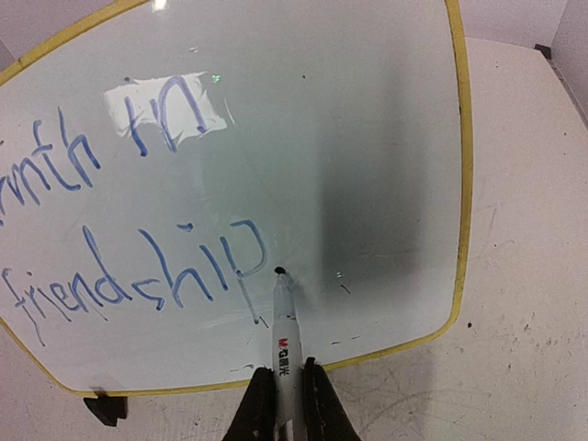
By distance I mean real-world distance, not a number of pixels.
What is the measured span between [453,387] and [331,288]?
5.11 inches

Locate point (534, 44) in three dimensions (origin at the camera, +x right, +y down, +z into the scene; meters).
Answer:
(0.410, -0.294, 0.357)

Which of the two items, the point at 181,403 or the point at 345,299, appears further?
the point at 181,403

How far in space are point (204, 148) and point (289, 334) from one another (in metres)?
0.075

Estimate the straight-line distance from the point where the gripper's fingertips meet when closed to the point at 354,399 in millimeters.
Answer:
126

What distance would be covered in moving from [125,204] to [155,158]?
0.026 metres

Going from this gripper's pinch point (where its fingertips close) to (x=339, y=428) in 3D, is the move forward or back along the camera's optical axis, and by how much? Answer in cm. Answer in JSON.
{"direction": "back", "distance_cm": 3.5}

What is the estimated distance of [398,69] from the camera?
0.103 metres

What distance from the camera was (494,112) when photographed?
28.8 centimetres

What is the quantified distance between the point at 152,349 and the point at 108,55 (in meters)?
0.155

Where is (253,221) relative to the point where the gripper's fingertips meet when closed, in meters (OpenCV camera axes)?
(-0.016, -0.051, 0.036)

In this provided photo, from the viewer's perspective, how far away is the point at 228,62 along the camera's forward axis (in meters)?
0.099

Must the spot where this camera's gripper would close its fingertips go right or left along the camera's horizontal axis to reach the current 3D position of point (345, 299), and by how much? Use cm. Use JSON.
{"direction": "right", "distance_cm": 2.7}

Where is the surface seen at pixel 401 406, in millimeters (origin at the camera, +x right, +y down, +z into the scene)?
(77, 126, 181)

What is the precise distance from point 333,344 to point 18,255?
0.186 metres

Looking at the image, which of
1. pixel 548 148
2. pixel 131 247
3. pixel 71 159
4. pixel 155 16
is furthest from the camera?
pixel 548 148

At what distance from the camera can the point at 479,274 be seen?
0.703 feet

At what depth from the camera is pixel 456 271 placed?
15.3 centimetres

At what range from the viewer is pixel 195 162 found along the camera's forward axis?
0.116m

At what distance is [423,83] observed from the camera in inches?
4.18

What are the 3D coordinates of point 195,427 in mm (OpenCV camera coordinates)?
(-68, 152, 193)

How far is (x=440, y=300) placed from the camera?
0.532 ft

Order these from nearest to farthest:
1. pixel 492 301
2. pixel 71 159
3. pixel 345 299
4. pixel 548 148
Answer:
pixel 71 159 < pixel 345 299 < pixel 492 301 < pixel 548 148

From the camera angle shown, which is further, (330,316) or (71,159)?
(330,316)

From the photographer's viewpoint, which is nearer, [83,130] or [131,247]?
[83,130]

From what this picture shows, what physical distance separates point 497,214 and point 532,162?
8.7cm

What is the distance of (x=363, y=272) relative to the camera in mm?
146
